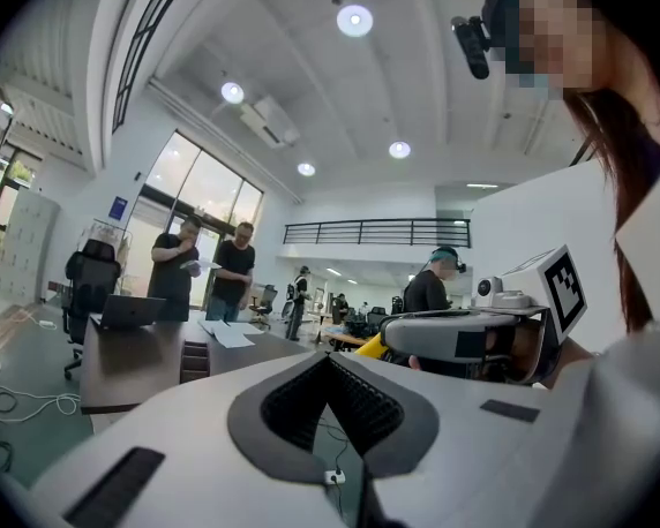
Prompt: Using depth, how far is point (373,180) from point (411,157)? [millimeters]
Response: 1390 mm

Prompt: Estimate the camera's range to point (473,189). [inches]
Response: 170 in

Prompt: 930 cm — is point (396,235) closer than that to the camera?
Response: yes

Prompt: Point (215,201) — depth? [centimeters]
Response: 414 cm

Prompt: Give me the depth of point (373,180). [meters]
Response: 5.31 m

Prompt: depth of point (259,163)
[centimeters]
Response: 452 cm

